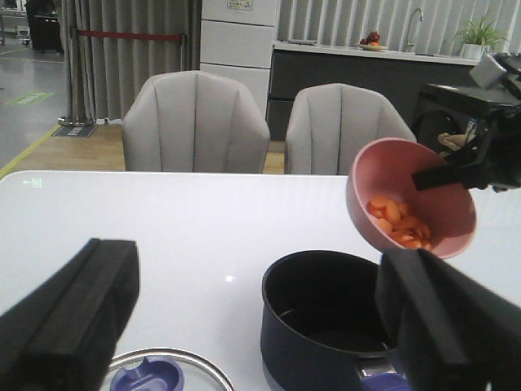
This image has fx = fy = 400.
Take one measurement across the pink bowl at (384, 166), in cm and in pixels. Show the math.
Actual span ≈ 12.6 cm
Opposite edges: (346, 189), (473, 204)
Apparent span = √((473 - 346)² + (204 - 189)²) = 128 px
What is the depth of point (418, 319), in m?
0.086
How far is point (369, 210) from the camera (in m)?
0.436
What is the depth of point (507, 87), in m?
0.351
